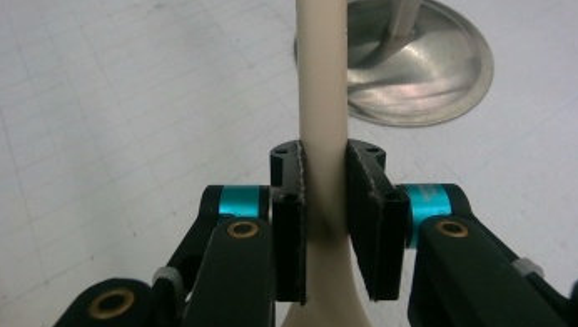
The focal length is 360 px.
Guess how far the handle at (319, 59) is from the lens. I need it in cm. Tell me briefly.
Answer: Roughly 9.3 centimetres from the viewpoint.
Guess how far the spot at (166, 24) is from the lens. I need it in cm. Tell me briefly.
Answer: Roughly 29.3 centimetres from the viewpoint.
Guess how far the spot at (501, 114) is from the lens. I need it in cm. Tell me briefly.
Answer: Roughly 24.3 centimetres from the viewpoint.
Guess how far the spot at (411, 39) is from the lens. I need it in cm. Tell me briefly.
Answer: Roughly 26.7 centimetres from the viewpoint.
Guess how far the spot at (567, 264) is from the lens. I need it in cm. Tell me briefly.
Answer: Roughly 19.1 centimetres from the viewpoint.
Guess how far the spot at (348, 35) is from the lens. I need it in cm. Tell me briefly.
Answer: Roughly 28.0 centimetres from the viewpoint.
